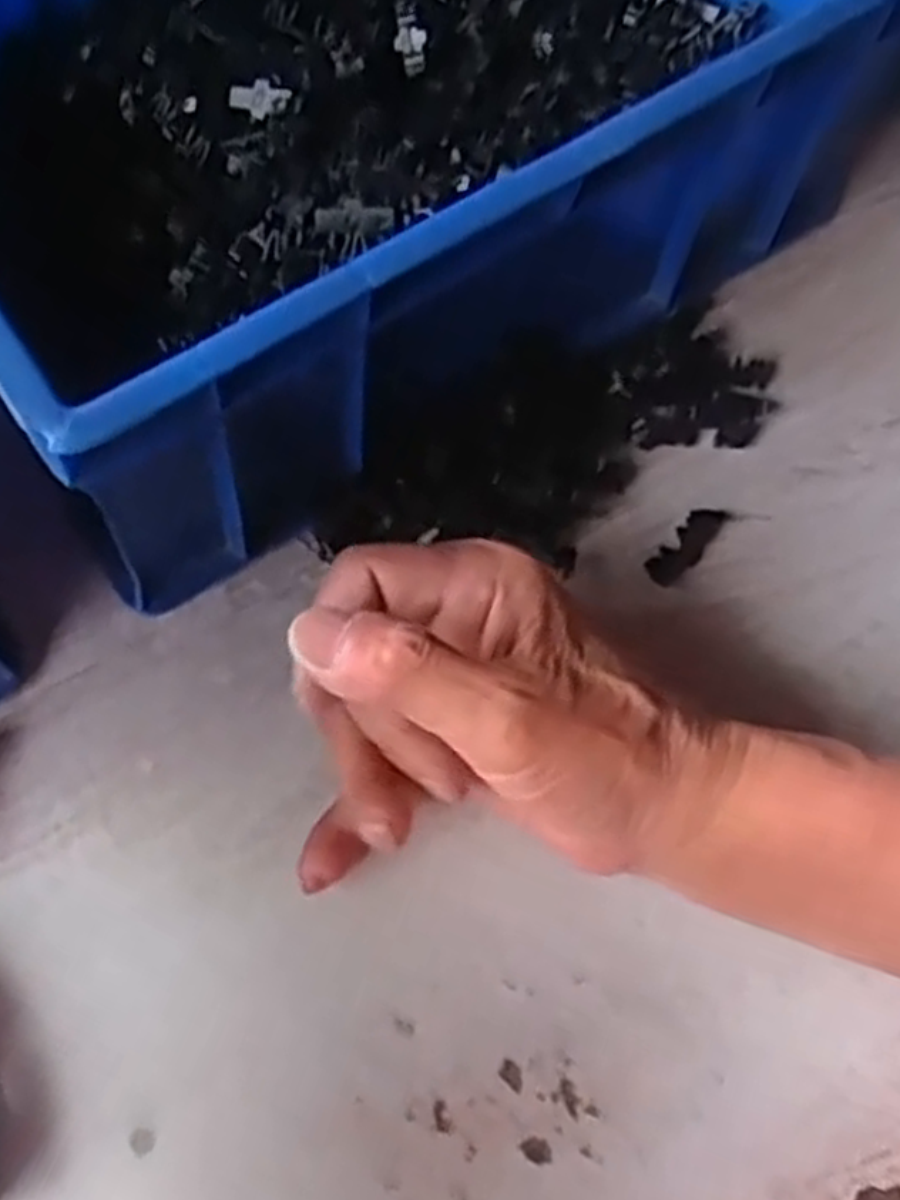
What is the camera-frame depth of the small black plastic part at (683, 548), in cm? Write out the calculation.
Edge pixels: (724, 509), (655, 583)
True size across the line of sight ≈ 3.6 cm
Size in the image = √((724 − 655)² + (583 − 509)²) = 101 px
Focal length ≈ 1100 px
Depth = focal length × true size / size in the image = 1100 × 3.6 / 101 = 39.2 cm
